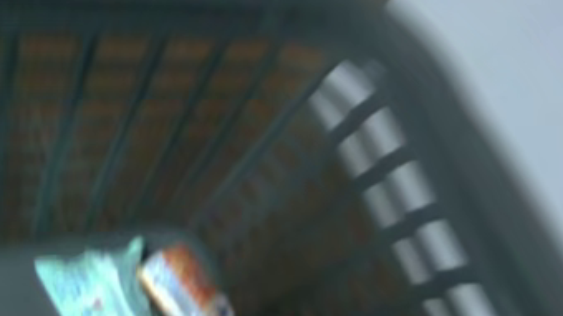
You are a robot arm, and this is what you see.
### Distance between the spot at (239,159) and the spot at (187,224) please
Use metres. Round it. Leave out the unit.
0.09

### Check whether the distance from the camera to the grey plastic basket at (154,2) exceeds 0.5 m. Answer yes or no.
no

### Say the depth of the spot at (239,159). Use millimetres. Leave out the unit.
376

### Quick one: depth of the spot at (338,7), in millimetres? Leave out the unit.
287

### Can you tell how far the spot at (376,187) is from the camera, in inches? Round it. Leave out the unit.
12

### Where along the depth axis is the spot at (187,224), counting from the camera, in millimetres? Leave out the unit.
433

